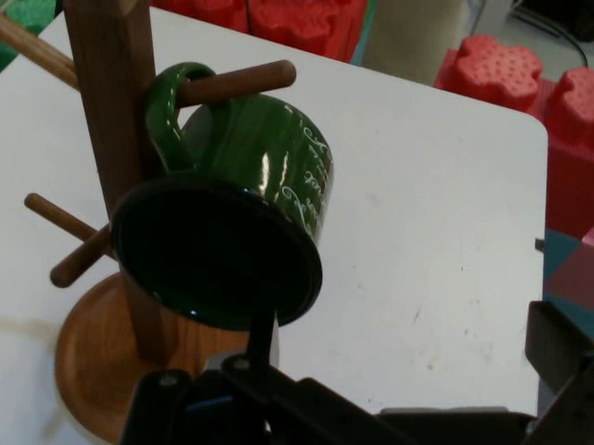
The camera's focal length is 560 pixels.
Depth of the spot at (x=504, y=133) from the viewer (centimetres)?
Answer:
65.5 centimetres.
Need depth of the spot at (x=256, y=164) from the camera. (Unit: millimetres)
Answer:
223 millimetres.
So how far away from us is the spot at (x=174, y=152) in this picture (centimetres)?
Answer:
21.4 centimetres.
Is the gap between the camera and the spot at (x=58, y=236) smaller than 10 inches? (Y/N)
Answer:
N.
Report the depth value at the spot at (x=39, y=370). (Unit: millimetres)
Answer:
422 millimetres.
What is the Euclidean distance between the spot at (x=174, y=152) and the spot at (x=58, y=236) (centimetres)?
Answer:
32.6 centimetres.
